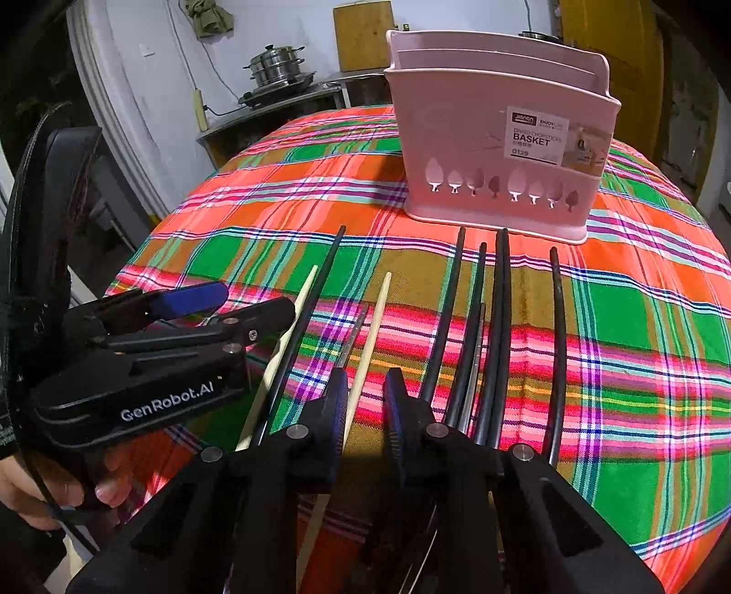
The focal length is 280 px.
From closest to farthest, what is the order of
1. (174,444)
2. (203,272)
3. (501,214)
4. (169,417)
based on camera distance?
(169,417)
(174,444)
(501,214)
(203,272)

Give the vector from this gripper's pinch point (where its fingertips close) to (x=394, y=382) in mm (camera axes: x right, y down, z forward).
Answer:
(11, -7, -21)

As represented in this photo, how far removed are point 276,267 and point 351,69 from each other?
5.192ft

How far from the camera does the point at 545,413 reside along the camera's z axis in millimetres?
101

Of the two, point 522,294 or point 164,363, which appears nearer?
point 164,363

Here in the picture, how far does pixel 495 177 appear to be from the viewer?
0.503ft

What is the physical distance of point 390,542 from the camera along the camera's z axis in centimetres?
8.3

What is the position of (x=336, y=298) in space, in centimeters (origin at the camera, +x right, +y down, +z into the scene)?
(-1.6, -0.5, 16.6)

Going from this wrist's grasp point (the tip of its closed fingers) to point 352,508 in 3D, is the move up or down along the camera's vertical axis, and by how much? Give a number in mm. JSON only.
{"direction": "down", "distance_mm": 47}

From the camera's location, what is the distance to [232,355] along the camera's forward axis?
0.292ft

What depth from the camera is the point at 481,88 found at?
108 mm

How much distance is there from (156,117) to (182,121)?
6.32 inches

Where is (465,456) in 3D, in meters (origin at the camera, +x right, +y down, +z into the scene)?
(0.027, 0.039, 0.063)

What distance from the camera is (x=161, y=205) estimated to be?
992 millimetres

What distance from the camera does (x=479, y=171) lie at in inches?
6.09

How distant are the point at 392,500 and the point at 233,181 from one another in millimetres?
375

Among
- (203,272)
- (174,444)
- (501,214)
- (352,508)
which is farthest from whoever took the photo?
(203,272)

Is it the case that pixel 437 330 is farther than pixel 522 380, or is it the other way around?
pixel 437 330

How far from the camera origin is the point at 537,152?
125 millimetres

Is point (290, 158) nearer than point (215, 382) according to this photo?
No

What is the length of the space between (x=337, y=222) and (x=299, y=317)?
0.09 m

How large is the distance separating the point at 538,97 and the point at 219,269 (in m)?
0.25

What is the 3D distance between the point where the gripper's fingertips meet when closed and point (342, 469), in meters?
0.04

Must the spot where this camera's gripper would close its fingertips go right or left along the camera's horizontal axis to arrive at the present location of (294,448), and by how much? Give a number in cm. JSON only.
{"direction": "left", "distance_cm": 2.0}

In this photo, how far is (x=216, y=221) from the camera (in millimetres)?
256

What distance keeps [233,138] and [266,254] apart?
1.46 metres

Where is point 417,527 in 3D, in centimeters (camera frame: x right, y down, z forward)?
(2.2, 8.8, 8.5)
